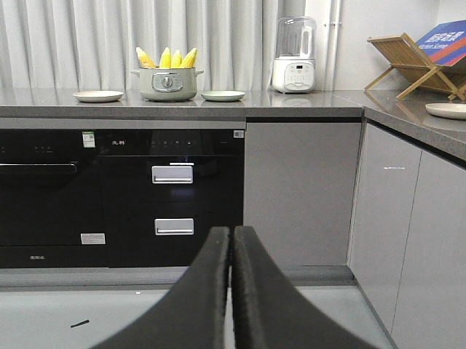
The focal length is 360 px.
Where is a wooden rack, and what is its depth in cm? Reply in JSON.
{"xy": [416, 65], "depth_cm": 158.7}
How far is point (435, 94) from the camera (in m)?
1.677
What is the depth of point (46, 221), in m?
1.497
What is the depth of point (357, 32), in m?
1.906
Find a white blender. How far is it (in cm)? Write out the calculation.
Position in the image: (294, 54)
Opposite edges: (293, 17), (293, 92)
Size in pixels = 92 - 17 = 75 px
Actual size ≈ 35.7 cm
Depth = focal length × actual size / size in pixels = 360 × 35.7 / 75 = 171.4 cm
